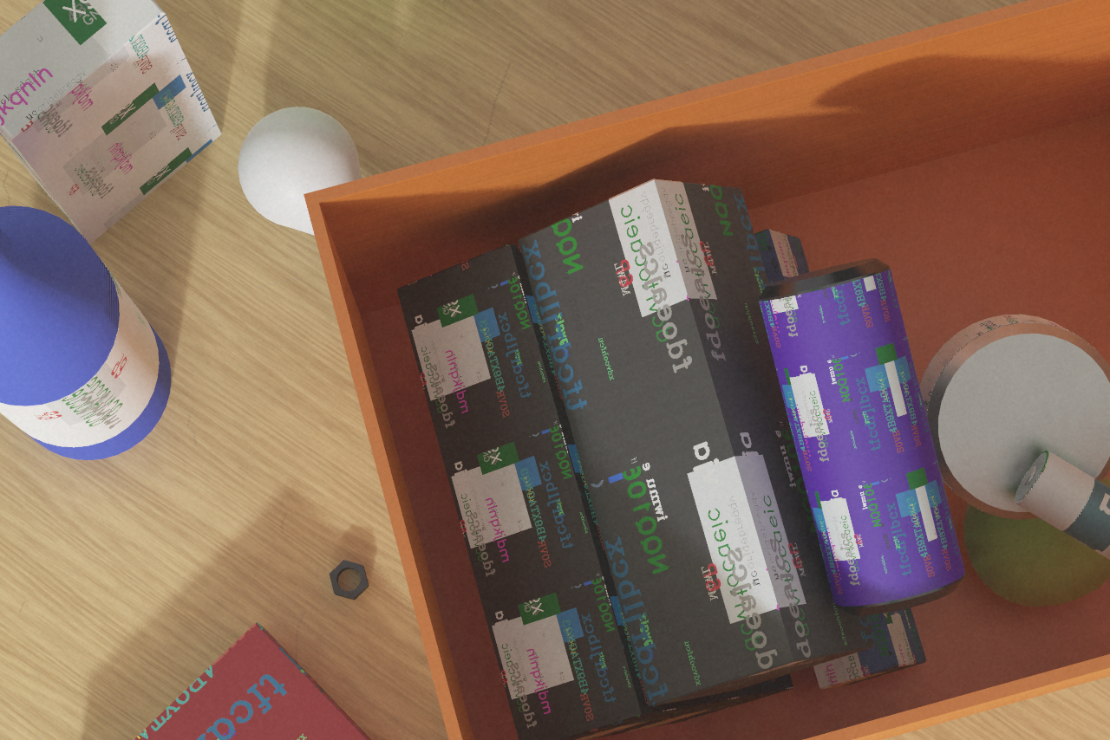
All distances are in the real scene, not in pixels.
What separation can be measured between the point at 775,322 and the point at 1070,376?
0.524 feet

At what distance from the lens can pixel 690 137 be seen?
111.2cm

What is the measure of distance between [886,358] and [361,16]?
1.233 ft

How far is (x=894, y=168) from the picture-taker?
1.274m

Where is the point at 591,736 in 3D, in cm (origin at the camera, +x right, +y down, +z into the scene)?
(1.5, 15.4, 112.8)

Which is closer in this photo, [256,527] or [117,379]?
[117,379]

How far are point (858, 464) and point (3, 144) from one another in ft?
1.557

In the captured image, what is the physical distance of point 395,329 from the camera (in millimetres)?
1265

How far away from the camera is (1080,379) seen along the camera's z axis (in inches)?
44.84

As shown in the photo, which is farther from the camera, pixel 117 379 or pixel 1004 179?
pixel 1004 179

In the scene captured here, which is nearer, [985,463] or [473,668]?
[985,463]

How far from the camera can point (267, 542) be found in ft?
4.102

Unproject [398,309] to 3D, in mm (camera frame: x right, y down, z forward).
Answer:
(-74, -28, 1267)

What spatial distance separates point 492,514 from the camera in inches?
43.46

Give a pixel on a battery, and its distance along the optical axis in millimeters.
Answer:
(1067, 501), 1119 millimeters

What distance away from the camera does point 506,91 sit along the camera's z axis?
128.9cm

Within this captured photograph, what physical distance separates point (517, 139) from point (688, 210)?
8.0cm

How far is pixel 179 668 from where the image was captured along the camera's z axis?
1.240m

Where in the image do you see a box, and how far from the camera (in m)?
(687, 438), 1.066 m
